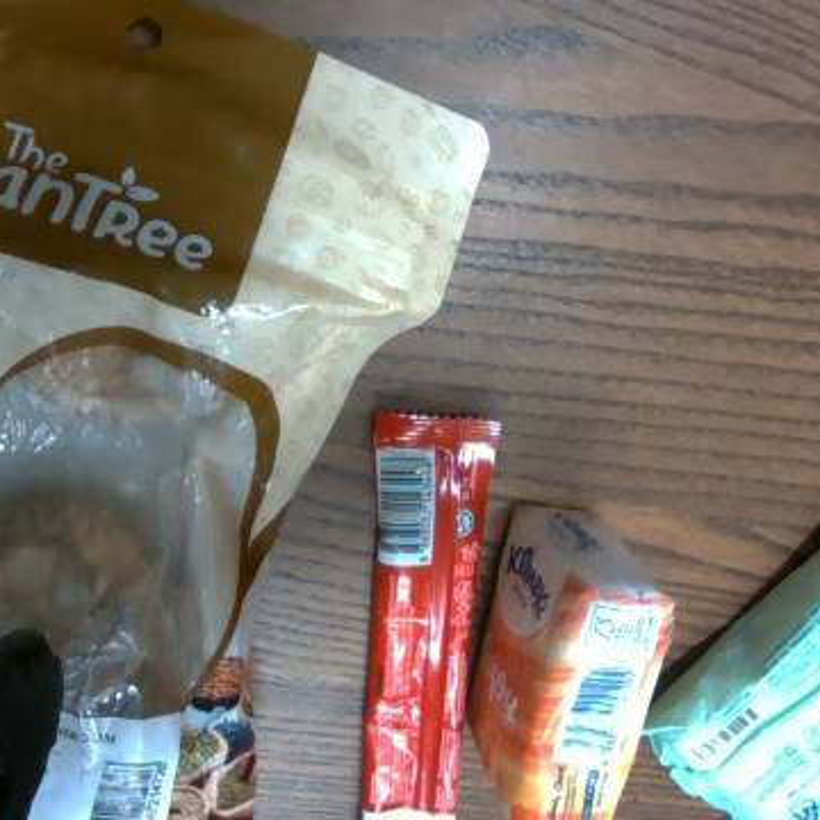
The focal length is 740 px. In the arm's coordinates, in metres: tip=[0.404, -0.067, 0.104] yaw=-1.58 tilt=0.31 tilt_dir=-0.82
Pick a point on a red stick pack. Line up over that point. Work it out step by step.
Red stick pack: pixel (431, 447)
Going straight down, the gripper lands at: (339, 440)
Gap right in the picture ~ 0.023 m
Gap up in the picture ~ -0.001 m
Picture right, in the arm's axes = (cos(yaw), sin(yaw)) = (cos(-1.58), sin(-1.58)) = (-0.009, -1.000)
Picture up, in the arm's axes = (-sin(yaw), cos(yaw)) = (1.000, -0.009)
Move = gap right * picture right + gap up * picture up = 0.023 * (-0.009, -1.000) + (-0.001) * (1.000, -0.009) = (-0.001, -0.023) m
Goal = tip + move = (0.404, -0.067) + (-0.001, -0.023) = (0.403, -0.090) m
Distance to move = sqrt((-0.001)**2 + (-0.023)**2) = 0.023 m
Lined up before the move (within 0.02 m)? 0.023 >= 0.02, so no
